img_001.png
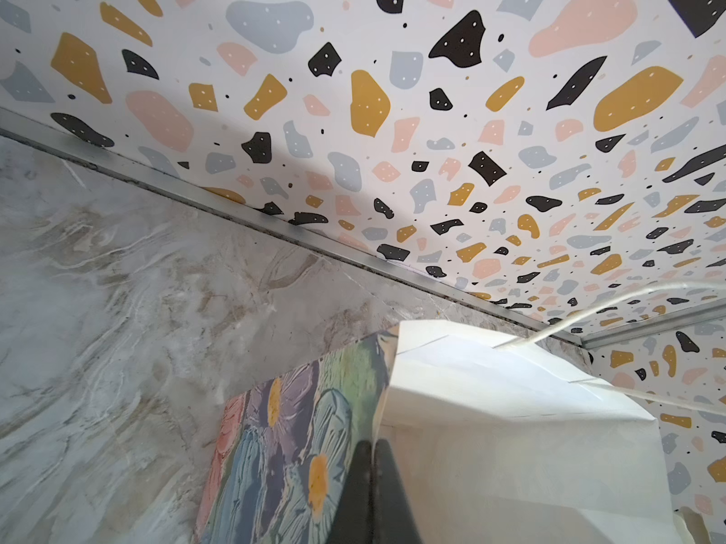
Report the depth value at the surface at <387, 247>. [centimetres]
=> 49.7
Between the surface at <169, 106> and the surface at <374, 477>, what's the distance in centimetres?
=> 35.8
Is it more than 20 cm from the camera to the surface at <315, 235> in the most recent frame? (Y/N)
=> Y
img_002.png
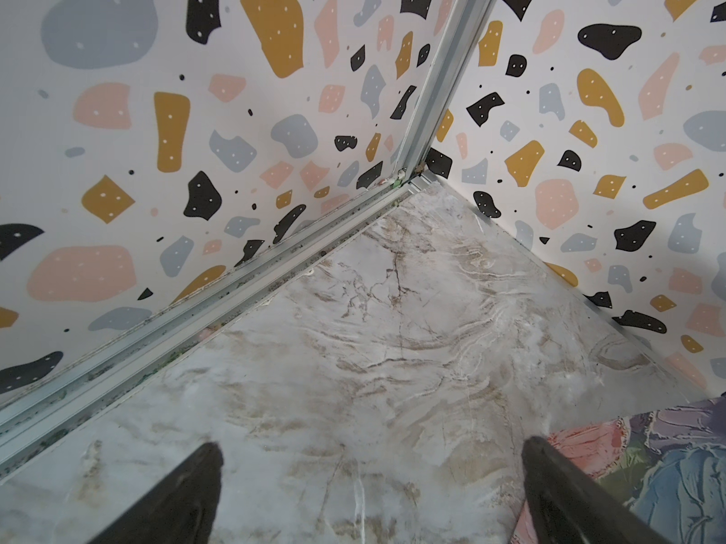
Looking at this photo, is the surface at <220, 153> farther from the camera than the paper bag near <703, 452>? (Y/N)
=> Y
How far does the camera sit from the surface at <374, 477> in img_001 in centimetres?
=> 7.5
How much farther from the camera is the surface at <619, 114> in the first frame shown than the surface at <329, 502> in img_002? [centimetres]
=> 9.5
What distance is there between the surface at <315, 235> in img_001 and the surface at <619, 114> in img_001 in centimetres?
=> 36.8
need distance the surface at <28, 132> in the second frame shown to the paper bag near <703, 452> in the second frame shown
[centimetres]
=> 38.5
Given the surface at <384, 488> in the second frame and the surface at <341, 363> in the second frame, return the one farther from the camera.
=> surface at <341, 363> in the second frame
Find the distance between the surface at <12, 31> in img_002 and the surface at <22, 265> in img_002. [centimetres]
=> 12.0
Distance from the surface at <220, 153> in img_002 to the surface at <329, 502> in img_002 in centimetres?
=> 25.4
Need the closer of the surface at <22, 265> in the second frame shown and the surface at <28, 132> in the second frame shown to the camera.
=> surface at <28, 132> in the second frame shown
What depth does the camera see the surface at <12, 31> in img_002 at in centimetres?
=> 13.6
